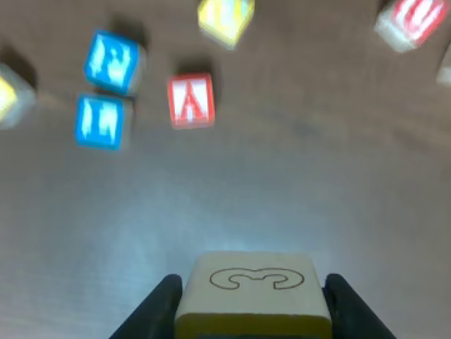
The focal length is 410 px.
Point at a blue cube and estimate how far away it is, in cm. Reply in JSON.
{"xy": [101, 111], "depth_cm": 27.2}
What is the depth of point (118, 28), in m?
0.29
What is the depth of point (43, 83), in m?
0.30
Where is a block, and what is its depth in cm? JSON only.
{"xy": [251, 313], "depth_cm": 7.2}
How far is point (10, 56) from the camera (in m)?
0.29
